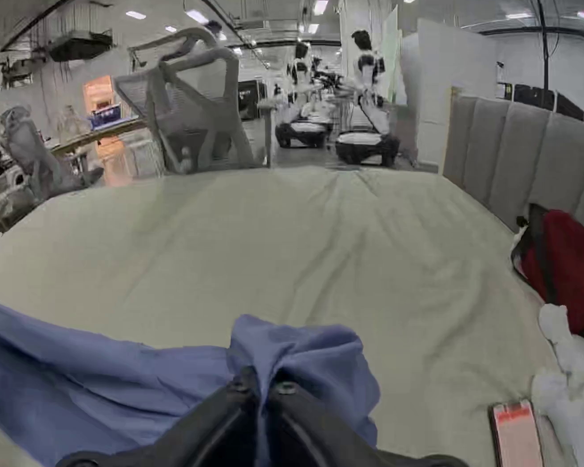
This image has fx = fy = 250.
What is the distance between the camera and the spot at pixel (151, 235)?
Approximately 54.6 cm.
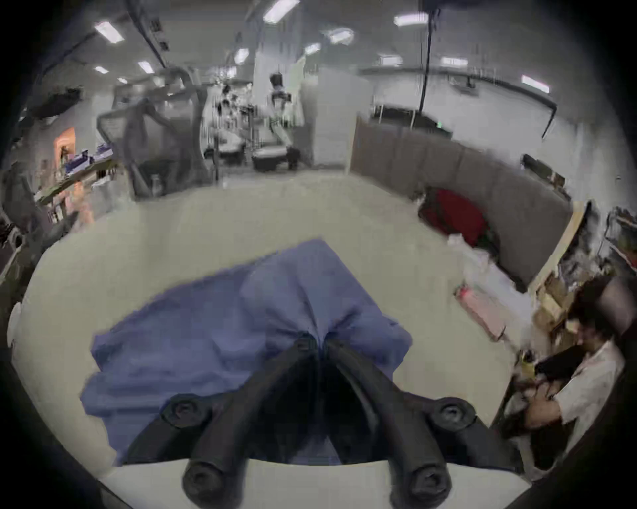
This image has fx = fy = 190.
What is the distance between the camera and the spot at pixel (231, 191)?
Approximately 69.2 cm.
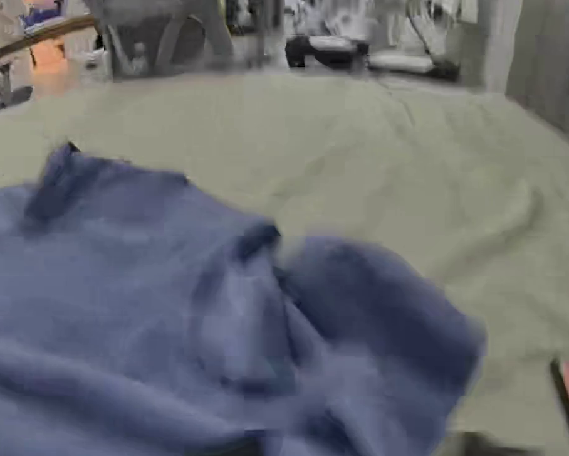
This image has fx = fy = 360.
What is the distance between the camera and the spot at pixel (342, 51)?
Approximately 330.5 cm.
